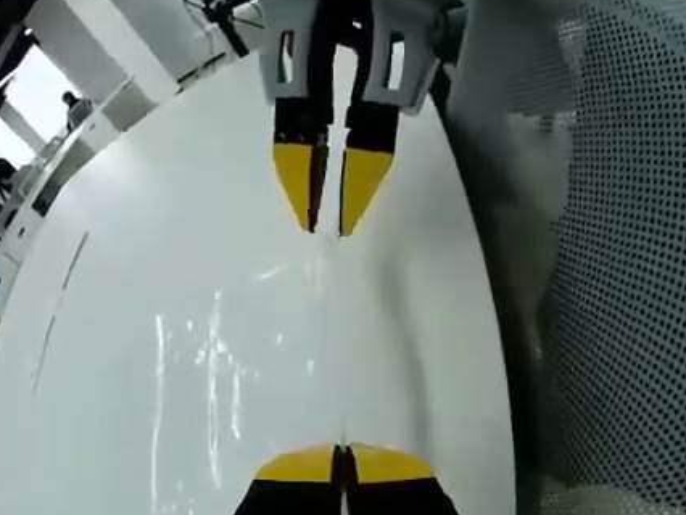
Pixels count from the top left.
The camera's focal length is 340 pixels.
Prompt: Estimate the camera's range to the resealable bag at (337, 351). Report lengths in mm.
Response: The resealable bag at (337, 351) sits about 190 mm away.

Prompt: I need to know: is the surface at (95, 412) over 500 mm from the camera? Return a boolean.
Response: false

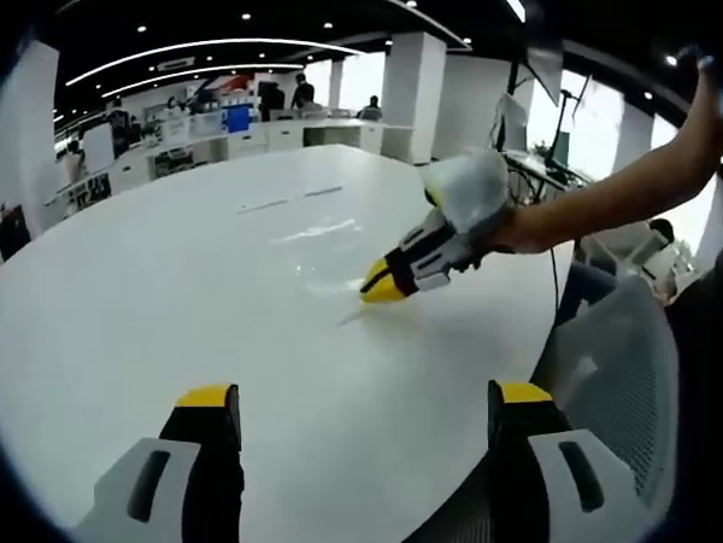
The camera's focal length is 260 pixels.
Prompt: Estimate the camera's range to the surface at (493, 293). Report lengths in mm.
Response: The surface at (493, 293) sits about 358 mm away.

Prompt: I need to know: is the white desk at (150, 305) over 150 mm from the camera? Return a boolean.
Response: true

